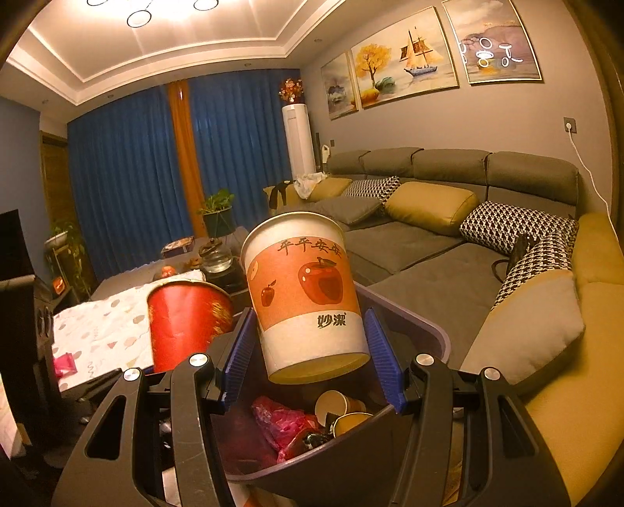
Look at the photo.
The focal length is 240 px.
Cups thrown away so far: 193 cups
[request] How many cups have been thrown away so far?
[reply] 193 cups
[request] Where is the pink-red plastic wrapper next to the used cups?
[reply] It is inside the bin below the gripper.
[request] What is the depth value of pixel <171, 231>, in cm? Just the number.
[reply] 281
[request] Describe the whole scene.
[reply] A gripper holds a paper cup over a bin in a living room. A large grey and yellow sofa with cushions runs along the right side, with framed pictures on the wall above it. Blue curtains with an orange strip hang at the back, and a table with a patterned cover is on the left.
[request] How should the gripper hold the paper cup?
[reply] Gently, so it isn't crushed.
[request] Which is at a greater distance from the camera, the red cup at <183, 324> or the grey sofa at <429, 234>?
[reply] grey sofa
